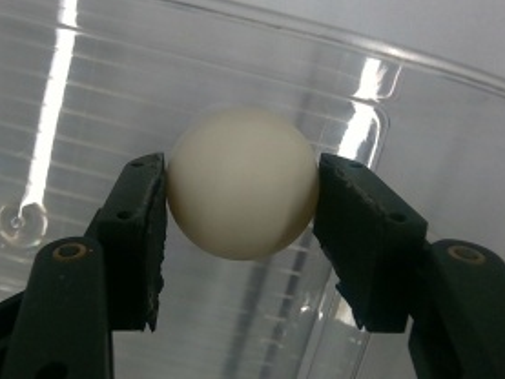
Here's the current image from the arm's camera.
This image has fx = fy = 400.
width (the white ball) - 1.4 inches
